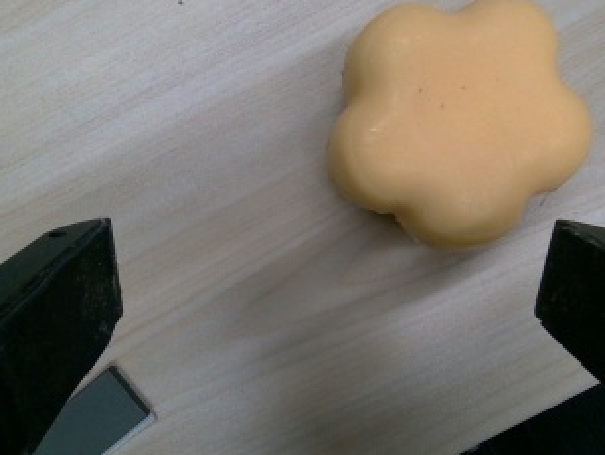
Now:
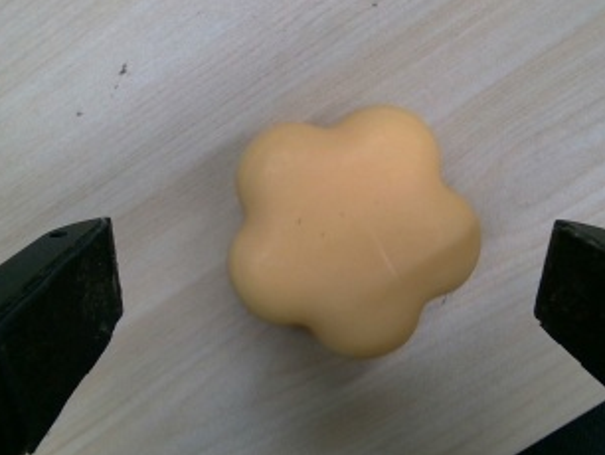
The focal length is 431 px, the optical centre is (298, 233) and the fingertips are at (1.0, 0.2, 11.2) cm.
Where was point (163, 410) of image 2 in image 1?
[228, 312]
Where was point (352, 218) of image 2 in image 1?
[473, 93]
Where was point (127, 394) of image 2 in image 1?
[193, 292]
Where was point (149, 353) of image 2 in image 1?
[220, 251]
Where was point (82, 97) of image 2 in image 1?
out of view
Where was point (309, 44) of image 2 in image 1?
out of view
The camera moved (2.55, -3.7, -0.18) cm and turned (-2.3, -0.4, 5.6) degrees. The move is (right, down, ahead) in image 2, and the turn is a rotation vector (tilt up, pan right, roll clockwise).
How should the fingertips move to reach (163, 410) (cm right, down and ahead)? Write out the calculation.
Match in image 1: (228, 312)
Lens distortion: small
Without the rotation = (228, 312) rotated by (2.3, 0.4, -5.6) degrees = (239, 300)
Parallax in y = 300 - 410 = -110 px
Pixels from centre = 300 - 233 = 67 px
Depth = (focal length * move down - pixels from centre * move ahead) / parallax = (431 * (-3.7) - 67 * (-0.18)) / (-110) = (-1594.7 - (-12.06)) / (-110) = -1582.64 / (-110) = 14.4 cm
Right of the camera = (x - centre x) * depth / focal length = (163 - 298) * 14.4 / 431 = -4.5 cm
Down from the camera = (y - centre y) * depth / focal length = (410 - 233) * 14.4 / 431 = 5.9 cm
Offset = (right, down, depth) - fingertips = (-4.5, 5.9, 14.4) - (1.0, 0.2, 11.2) = (-5.5, 5.7, 3.2) cm
Is that point where the fingertips would close? no
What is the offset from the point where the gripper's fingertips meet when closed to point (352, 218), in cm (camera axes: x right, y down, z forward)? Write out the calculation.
Match in image 1: (473, 93)
Lens distortion: small
Without the rotation = (473, 93) rotated by (2.3, 0.4, -5.6) degrees = (464, 56)
Parallax in y = 56 - 218 = -162 px
Pixels from centre = 56 - 233 = -177 px
Depth = (focal length * move down - pixels from centre * move ahead) / parallax = (431 * (-3.7) - (-177) * (-0.18)) / (-162) = (-1594.7 - 31.86) / (-162) = -1626.56 / (-162) = 10.0 cm
Right of the camera = (x - centre x) * depth / focal length = (352 - 298) * 10.0 / 431 = 1.3 cm
Down from the camera = (y - centre y) * depth / focal length = (218 - 233) * 10.0 / 431 = -0.3 cm
Offset = (right, down, depth) - fingertips = (1.3, -0.3, 10.0) - (1.0, 0.2, 11.2) = (0.3, -0.5, -1.2) cm
Is that point where the fingertips would close? yes
